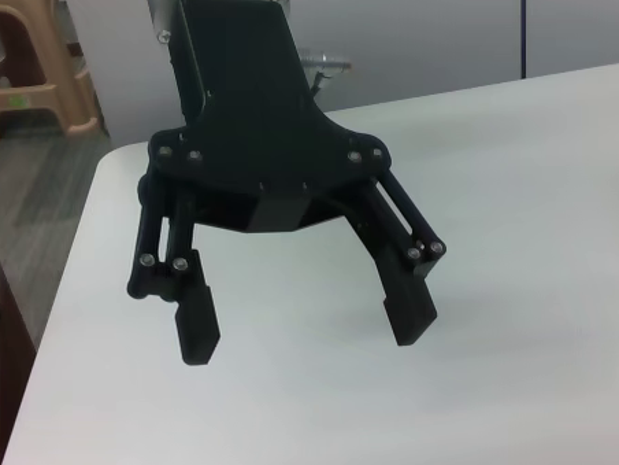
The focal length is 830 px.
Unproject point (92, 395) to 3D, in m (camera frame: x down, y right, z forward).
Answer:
(0.092, -0.123, 0.472)

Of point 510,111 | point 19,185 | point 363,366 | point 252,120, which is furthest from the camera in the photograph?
point 19,185

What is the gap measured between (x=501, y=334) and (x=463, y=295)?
0.040 m

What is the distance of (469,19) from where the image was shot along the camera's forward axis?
745mm

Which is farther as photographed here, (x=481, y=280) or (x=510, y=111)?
(x=510, y=111)

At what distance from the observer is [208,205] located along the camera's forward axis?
11.58 inches

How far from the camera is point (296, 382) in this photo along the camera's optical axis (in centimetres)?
45.6

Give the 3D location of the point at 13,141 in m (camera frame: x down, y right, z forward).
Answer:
(-0.281, -0.921, 2.580)

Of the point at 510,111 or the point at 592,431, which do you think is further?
the point at 510,111

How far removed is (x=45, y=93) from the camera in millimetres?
2463

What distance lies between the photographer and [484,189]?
58.5 cm

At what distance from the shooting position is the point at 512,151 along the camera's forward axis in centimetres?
62.2

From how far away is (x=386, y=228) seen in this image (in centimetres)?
30.8

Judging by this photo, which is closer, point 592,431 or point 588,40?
point 592,431

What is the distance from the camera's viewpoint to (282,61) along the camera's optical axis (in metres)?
0.320

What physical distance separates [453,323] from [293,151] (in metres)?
0.213

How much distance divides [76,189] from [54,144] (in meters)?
0.320

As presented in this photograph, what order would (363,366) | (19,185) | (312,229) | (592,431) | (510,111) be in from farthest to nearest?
(19,185)
(510,111)
(312,229)
(363,366)
(592,431)

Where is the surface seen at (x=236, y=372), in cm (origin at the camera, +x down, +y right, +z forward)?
(7.9, -4.1, 46.9)

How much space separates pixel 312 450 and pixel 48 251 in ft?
5.716

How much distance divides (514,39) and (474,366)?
1.351 ft

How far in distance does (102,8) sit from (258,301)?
0.343m

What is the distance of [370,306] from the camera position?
1.638 ft
